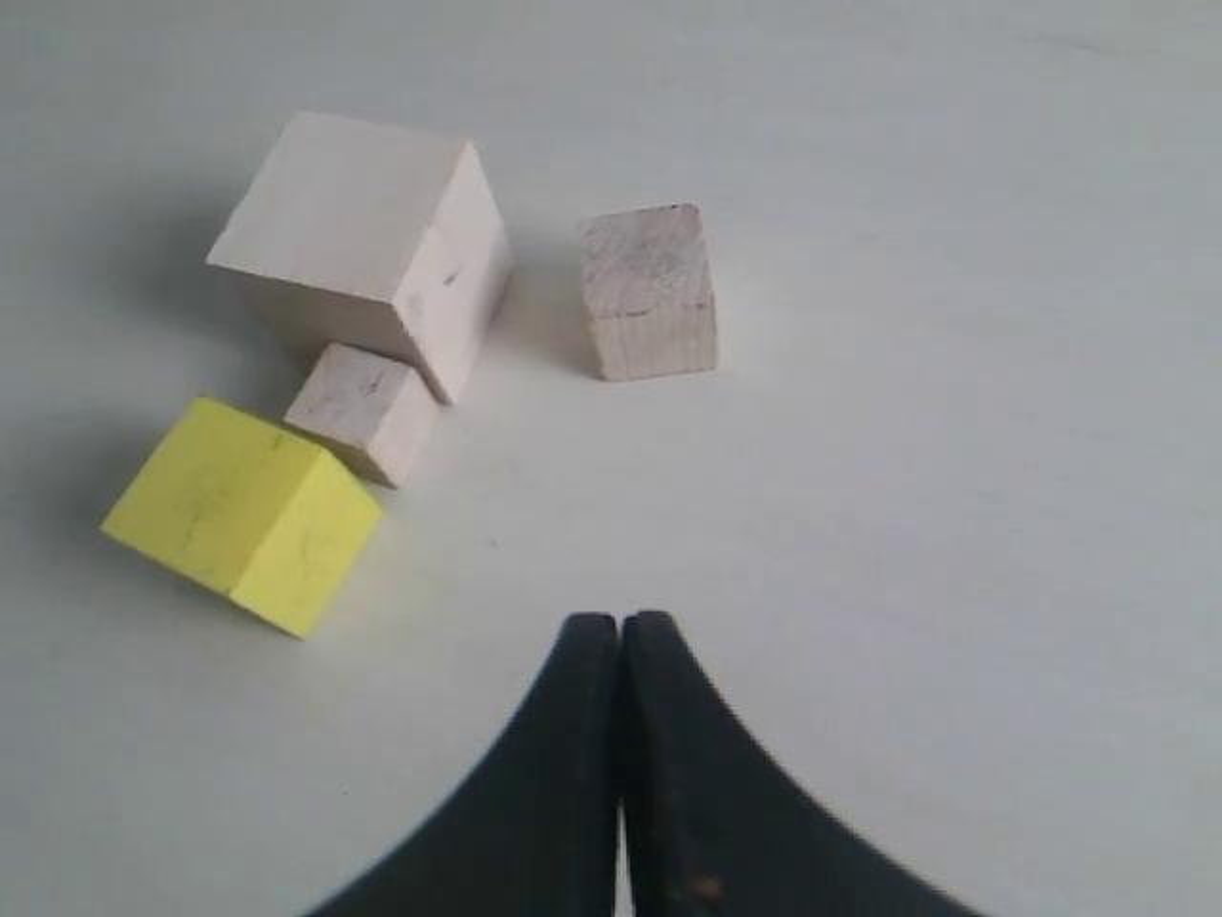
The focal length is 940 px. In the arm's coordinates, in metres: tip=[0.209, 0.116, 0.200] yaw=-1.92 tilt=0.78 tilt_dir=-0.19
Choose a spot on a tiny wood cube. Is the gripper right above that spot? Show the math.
Tiny wood cube: at (363, 402)
Going straight down, the gripper lands at: (695, 778)
Offset right in the image ≈ -0.124 m
Offset up in the image ≈ 0.136 m
Image right, in the arm's axes = (cos(yaw), sin(yaw)) = (cos(-1.92), sin(-1.92)) = (-0.342, -0.940)
Image up, in the arm's axes = (-sin(yaw), cos(yaw)) = (0.940, -0.342)
Move = offset right × image right + offset up × image up = -0.124 × (-0.342, -0.940) + 0.136 × (0.940, -0.342) = (0.170, 0.070) m
New position = tip + move = (0.209, 0.116) + (0.170, 0.070) = (0.379, 0.186) m
Length of the move = √(0.170² + 0.070²) = 0.184 m
Lined up (within 0.02 m)? 0.184 ≥ 0.02, so no
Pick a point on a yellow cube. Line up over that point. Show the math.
Yellow cube: at (239, 505)
Going straight down, the gripper lands at: (695, 778)
Offset right in the image ≈ -0.154 m
Offset up in the image ≈ 0.087 m
Image right, in the arm's axes = (cos(yaw), sin(yaw)) = (cos(-1.92), sin(-1.92)) = (-0.342, -0.940)
Image up, in the arm's axes = (-sin(yaw), cos(yaw)) = (0.940, -0.342)
Move = offset right × image right + offset up × image up = -0.154 × (-0.342, -0.940) + 0.087 × (0.940, -0.342) = (0.134, 0.115) m
New position = tip + move = (0.209, 0.116) + (0.134, 0.115) = (0.343, 0.231) m
Length of the move = √(0.134² + 0.115²) = 0.177 m
Lined up to begin with (within 0.02 m)? 0.177 ≥ 0.02, so no
